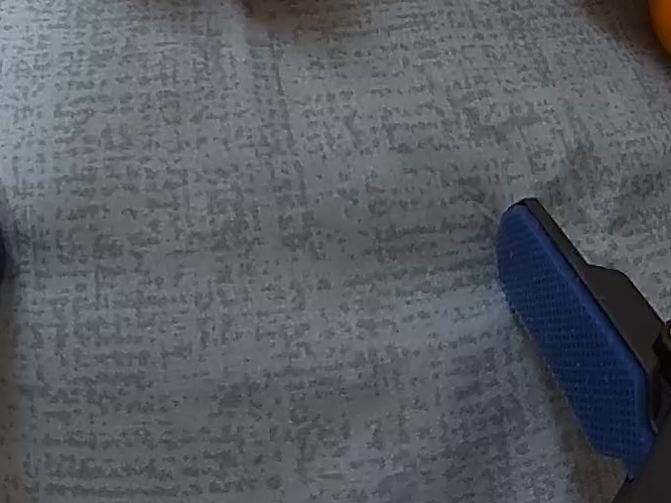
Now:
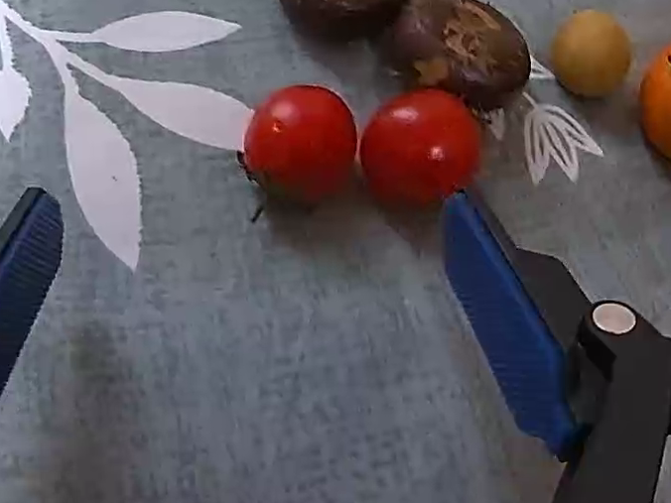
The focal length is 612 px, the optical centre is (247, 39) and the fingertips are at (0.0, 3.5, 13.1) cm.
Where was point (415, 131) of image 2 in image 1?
out of view
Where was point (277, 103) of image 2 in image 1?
out of view
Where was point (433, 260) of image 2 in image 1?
[262, 19]
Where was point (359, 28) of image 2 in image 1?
out of view
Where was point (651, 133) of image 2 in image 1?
out of view
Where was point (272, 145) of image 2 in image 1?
out of view
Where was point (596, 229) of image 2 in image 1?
[471, 17]
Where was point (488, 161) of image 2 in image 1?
out of view
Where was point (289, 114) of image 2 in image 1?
out of view
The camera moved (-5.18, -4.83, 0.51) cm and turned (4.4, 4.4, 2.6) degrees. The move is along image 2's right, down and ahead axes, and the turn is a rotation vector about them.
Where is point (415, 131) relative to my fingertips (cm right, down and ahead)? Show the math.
In image 1: out of view, so can't triangulate
Depth ≈ 13.6 cm
Right of the camera ≈ 3.9 cm
Down from the camera ≈ 2.1 cm
Offset = (right, down, depth) - fingertips = (3.9, 2.1, 13.6) - (0.0, 3.5, 13.1) = (3.9, -1.4, 0.5) cm
Is that point where the fingertips would close? maybe
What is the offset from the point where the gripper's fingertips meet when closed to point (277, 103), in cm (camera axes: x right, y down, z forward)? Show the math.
In image 1: out of view, so can't triangulate
Depth ≈ 14.1 cm
Right of the camera = (x - centre x) · depth / focal length = (277 - 247) · 14.1 / 612 = 0.7 cm
Down from the camera = (y - centre y) · depth / focal length = (103 - 39) · 14.1 / 612 = 1.5 cm
Offset = (right, down, depth) - fingertips = (0.7, 1.5, 14.1) - (0.0, 3.5, 13.1) = (0.7, -2.0, 1.0) cm
Is that point where the fingertips would close? no
